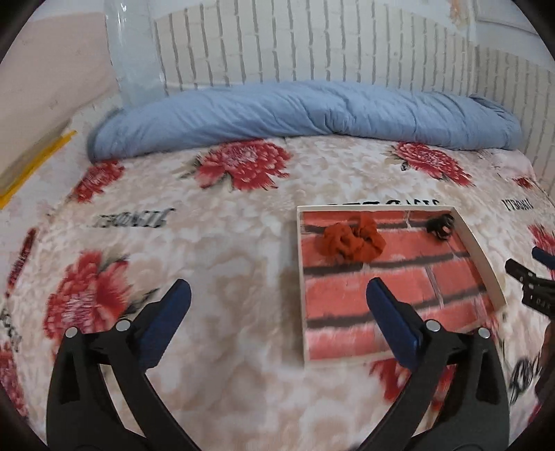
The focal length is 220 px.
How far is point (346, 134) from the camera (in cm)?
62.9
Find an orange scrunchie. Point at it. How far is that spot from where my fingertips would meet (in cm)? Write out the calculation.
Where the fingertips would meet: at (276, 276), depth ≈ 13.1 cm
Orange scrunchie: at (352, 238), depth ≈ 26.5 cm
Forward = object depth − fingertip depth = 26.5 − 13.1 = 13.4 cm
Right of the fingertips ≈ 9.7 cm
Down from the fingertips ≈ -1.2 cm
Distance = √(forward² + right² + down²) = √(13.4² + 9.7² + (-1.2)²) = 16.6 cm
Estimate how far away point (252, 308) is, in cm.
25.0
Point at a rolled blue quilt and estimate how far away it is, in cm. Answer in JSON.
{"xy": [305, 115], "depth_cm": 58.8}
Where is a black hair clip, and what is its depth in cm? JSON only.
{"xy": [441, 226], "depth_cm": 29.8}
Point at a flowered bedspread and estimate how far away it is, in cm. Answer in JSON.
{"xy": [222, 264], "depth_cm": 30.4}
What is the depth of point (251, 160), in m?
0.53
